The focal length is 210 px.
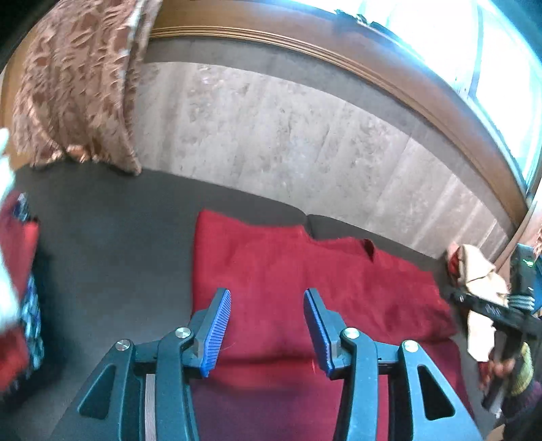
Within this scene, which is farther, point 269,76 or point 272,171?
point 272,171

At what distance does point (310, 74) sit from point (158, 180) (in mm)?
375

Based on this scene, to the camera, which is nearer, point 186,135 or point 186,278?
point 186,278

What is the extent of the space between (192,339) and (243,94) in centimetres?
38.9

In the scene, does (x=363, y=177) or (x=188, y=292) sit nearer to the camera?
(x=188, y=292)

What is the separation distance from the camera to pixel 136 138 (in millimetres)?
362

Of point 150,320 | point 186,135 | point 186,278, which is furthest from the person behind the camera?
point 186,135

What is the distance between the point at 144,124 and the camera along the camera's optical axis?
34.5cm

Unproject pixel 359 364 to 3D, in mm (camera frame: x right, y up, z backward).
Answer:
(34, -47, -61)

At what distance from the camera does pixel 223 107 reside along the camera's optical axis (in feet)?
1.101

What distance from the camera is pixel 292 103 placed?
0.329 m

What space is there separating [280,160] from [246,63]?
0.210m

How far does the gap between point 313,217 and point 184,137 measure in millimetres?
337

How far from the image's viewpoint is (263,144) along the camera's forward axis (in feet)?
1.260

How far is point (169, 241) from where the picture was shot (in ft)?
0.961

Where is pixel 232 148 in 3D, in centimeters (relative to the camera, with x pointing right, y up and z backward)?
(-6.8, 17.6, -39.1)

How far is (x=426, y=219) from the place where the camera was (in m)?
0.468

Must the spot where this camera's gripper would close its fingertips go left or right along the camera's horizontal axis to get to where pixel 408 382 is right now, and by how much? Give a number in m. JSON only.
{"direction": "right", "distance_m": 0.053}

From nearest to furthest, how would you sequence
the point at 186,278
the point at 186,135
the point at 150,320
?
the point at 150,320, the point at 186,278, the point at 186,135

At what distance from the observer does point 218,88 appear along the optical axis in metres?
0.311

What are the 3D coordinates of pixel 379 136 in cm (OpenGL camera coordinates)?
(23.4, 20.7, -35.2)

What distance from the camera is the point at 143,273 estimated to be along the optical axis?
23.6cm

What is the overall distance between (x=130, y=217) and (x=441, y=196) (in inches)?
29.11

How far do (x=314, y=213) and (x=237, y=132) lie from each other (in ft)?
0.826

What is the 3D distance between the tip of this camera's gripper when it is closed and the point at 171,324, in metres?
0.144

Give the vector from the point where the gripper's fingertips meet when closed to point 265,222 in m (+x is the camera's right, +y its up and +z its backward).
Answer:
(-0.002, 0.060, -0.277)

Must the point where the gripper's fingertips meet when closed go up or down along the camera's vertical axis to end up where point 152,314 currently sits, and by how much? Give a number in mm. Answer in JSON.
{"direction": "down", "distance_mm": 56}
